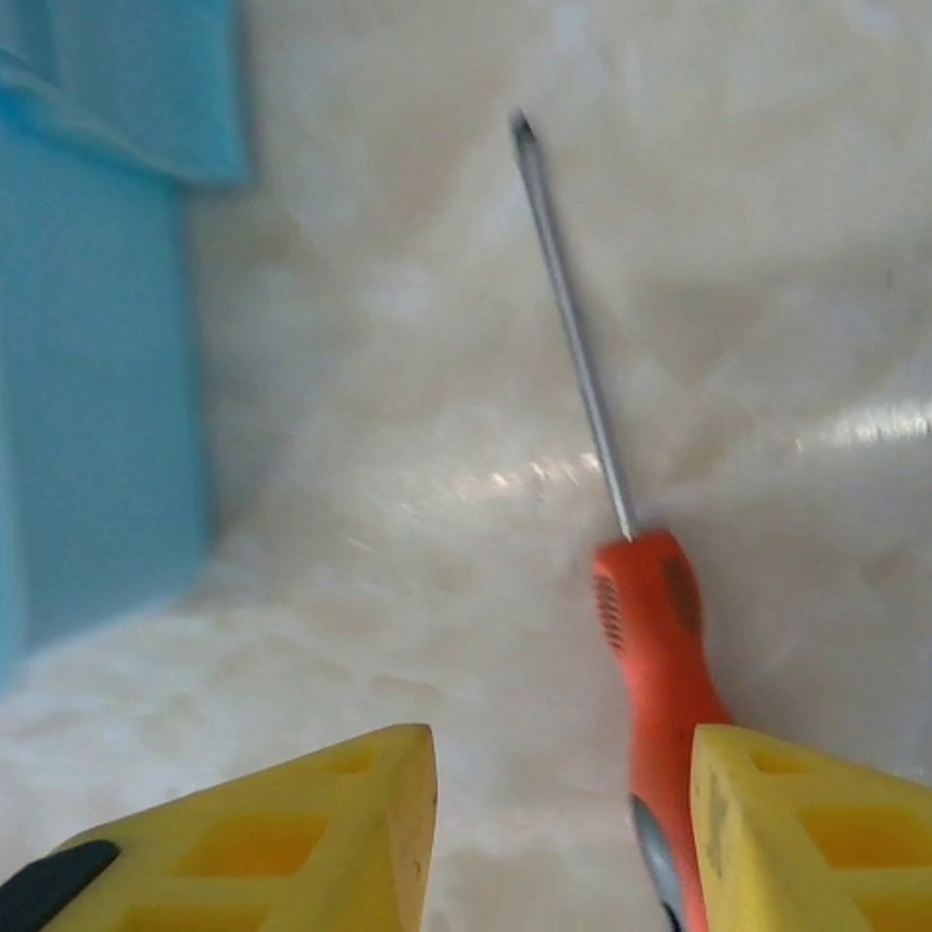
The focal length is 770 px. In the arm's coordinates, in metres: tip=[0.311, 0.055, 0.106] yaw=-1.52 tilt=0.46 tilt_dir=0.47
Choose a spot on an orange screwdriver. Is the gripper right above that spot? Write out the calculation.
Orange screwdriver: pixel (660, 641)
Where the gripper would land: (628, 626)
Gap right in the image ≈ 0.007 m
Gap up in the image ≈ -0.003 m
Image right, in the arm's axes = (cos(yaw), sin(yaw)) = (cos(-1.52), sin(-1.52)) = (0.051, -0.999)
Image up, in the arm's axes = (-sin(yaw), cos(yaw)) = (0.999, 0.051)
Move = gap right × image right + gap up × image up = 0.007 × (0.051, -0.999) + (-0.003) × (0.999, 0.051) = (-0.003, -0.007) m
Target = tip + move = (0.311, 0.055) + (-0.003, -0.007) = (0.308, 0.048) m
Length of the move = √((-0.003)² + (-0.007)²) = 0.008 m
Lined up (within 0.02 m)? 0.008 < 0.02, so yes
